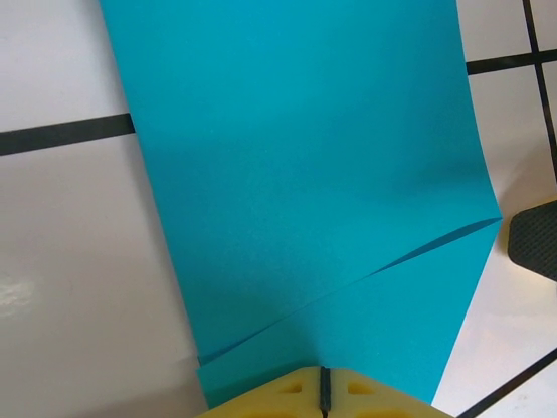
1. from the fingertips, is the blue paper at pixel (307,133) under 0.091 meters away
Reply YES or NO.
YES
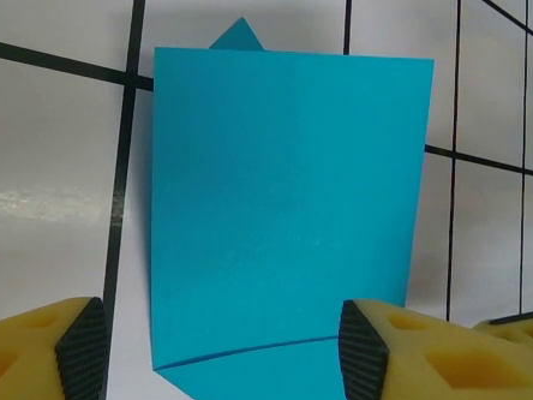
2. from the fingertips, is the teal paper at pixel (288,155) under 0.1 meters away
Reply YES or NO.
YES
